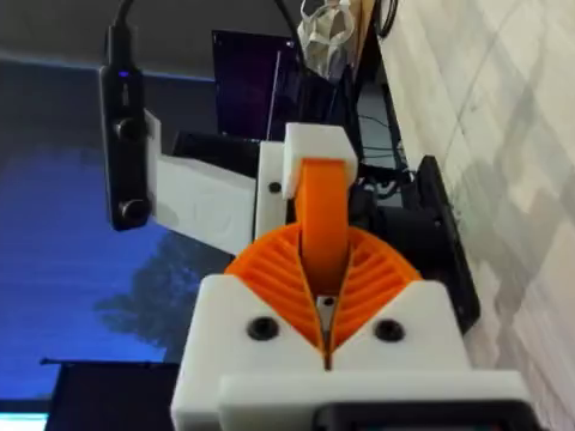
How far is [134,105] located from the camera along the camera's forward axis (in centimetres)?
31.4

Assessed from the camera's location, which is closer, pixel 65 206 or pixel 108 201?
pixel 108 201

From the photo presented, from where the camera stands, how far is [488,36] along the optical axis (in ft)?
1.257

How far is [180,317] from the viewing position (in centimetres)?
264.0

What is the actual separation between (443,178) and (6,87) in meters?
3.735

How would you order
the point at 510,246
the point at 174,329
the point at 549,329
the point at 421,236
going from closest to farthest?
1. the point at 549,329
2. the point at 510,246
3. the point at 421,236
4. the point at 174,329

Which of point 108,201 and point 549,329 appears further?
point 108,201

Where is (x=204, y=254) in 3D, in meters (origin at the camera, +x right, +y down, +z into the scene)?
(-0.528, 0.248, 2.844)

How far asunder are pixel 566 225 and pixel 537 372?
10.2 centimetres

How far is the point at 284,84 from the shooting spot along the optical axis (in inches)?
40.97

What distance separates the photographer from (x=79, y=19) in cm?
322.0

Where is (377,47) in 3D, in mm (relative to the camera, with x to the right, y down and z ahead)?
(244, -454, 1160)

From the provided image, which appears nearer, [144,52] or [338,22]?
[338,22]

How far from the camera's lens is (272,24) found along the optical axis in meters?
3.368

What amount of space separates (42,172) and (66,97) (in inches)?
27.35

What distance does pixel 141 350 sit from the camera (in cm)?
253.3

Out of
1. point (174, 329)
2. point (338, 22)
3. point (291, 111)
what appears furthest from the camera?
point (174, 329)

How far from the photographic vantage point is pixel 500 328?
33.4 centimetres

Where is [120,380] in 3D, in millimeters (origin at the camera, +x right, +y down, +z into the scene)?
(-701, 695, 1907)

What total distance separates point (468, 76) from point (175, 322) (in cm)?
247.8

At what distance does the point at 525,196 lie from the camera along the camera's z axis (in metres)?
0.312

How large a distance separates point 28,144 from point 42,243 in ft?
2.607

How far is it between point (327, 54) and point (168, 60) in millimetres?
2603
